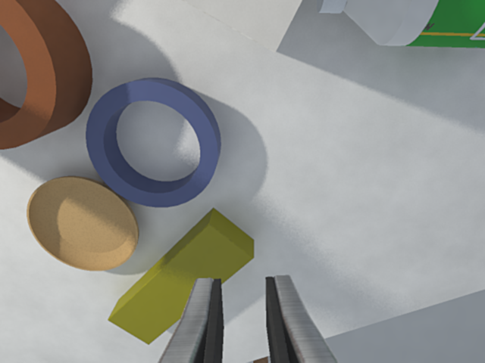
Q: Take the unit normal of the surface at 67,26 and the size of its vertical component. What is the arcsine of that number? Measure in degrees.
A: 0
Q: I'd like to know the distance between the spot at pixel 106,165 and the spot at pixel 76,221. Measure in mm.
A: 87
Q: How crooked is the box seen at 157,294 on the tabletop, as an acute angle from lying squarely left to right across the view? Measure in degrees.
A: 47
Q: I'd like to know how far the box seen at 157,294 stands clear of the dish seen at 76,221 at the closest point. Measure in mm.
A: 26
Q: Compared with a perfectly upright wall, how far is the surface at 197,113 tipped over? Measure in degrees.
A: 89
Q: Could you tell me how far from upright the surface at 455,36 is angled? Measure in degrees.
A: 34
